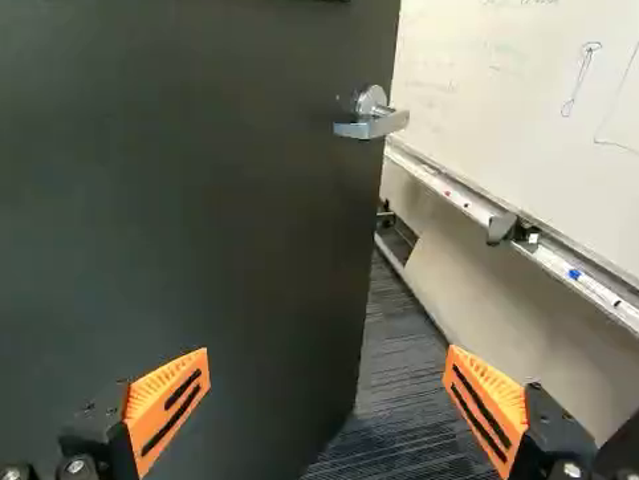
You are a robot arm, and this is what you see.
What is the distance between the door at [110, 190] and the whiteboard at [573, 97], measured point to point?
Around 93.8 cm.
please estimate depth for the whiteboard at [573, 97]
Around 75.9 cm.
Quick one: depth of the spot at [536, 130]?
Around 86.1 cm.
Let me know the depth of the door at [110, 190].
Around 31.8 cm.
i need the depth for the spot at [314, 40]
Around 45.2 cm.
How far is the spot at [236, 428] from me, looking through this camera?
Around 58.3 cm.
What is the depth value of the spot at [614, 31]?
Around 66.3 cm.
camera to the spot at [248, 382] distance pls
Around 57.1 cm.
